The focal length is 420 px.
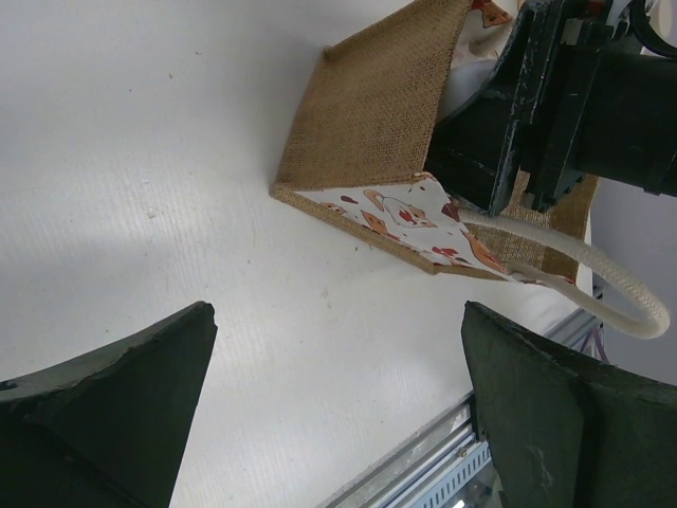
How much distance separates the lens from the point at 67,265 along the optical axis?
25.8 cm

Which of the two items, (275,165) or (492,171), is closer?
(492,171)

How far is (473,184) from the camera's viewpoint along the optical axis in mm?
229

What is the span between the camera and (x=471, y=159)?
0.229m

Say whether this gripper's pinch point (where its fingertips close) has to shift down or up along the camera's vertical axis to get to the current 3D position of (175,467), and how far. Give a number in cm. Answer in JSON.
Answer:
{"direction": "down", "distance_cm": 4.1}

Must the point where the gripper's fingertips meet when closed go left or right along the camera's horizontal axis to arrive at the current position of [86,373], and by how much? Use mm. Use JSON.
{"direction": "left", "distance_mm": 52}

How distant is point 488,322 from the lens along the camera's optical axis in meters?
0.119

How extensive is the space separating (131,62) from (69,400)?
264 mm

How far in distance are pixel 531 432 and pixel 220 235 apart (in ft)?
0.877

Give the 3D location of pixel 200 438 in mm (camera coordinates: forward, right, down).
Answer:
(319, -107, 140)

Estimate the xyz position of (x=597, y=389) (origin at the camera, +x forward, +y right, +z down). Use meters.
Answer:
(0.069, 0.044, 0.022)

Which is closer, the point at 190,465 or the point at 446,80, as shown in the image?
the point at 446,80

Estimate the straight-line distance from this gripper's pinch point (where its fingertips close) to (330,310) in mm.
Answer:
237

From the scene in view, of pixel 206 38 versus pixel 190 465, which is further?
pixel 190 465

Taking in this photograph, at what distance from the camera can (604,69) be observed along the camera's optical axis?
0.597 feet

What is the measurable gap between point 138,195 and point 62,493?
0.237 meters

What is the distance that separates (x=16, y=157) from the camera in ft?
0.782

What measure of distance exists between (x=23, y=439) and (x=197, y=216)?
0.254 metres

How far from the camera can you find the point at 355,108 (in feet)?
0.928

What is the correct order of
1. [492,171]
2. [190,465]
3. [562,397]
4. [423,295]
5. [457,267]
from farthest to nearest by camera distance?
[423,295]
[457,267]
[190,465]
[492,171]
[562,397]

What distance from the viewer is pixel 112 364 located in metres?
0.089

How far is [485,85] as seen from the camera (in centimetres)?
20.8

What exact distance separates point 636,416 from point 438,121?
213 millimetres

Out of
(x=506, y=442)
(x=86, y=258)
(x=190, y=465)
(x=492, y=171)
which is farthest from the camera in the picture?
(x=190, y=465)

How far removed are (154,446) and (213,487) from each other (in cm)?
26.9

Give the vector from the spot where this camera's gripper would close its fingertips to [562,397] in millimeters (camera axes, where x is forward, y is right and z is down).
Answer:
(-73, 42, 8)

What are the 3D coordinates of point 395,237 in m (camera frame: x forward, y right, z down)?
(0.345, 0.047, -0.017)
